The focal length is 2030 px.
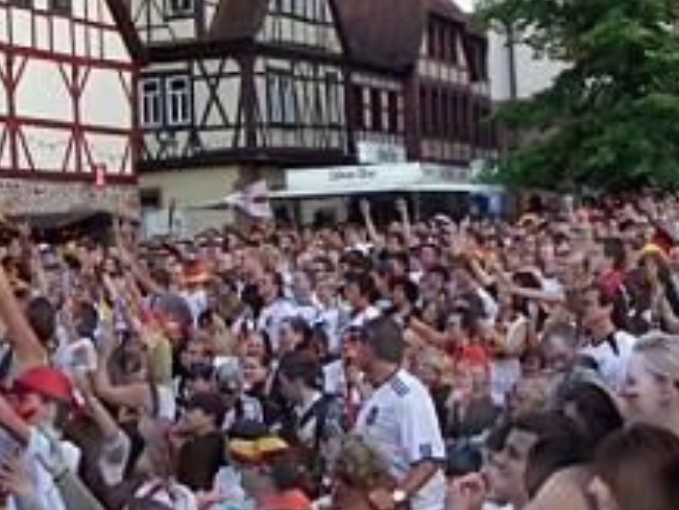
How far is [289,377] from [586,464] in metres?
6.37

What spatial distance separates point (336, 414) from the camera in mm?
11026

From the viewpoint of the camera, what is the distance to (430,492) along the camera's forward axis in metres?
8.87

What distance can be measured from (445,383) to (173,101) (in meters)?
41.9

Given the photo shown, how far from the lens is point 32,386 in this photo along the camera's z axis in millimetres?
9111

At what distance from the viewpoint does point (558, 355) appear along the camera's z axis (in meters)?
10.3

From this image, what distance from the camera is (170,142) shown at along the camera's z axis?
173ft

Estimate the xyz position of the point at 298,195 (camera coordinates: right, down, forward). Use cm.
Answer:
(-77, -112, 3809)

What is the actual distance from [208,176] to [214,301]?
3643 centimetres

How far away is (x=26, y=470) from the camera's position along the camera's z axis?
7.42m

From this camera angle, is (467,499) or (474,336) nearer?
(467,499)

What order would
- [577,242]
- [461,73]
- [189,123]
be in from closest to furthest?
[577,242], [189,123], [461,73]

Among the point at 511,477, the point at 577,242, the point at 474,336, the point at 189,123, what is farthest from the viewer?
the point at 189,123

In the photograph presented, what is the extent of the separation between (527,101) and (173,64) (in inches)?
732

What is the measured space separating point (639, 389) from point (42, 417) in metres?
2.87

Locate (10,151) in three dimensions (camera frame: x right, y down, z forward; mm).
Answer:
(-6795, -2138, 41831)

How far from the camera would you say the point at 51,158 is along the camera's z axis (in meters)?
43.1

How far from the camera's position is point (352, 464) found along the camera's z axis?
261 inches

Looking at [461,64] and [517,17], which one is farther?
[461,64]

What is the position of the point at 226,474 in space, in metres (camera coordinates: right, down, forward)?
(-0.49, 0.95, 8.86)

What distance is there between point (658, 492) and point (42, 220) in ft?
123

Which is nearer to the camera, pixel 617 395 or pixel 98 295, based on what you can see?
pixel 617 395

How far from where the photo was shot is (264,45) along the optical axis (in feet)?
171
